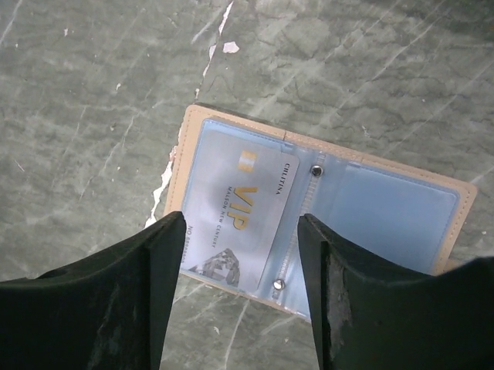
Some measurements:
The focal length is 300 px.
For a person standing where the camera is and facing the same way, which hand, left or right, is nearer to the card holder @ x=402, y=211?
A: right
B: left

A

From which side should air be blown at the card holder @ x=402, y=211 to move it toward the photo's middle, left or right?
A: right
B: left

A

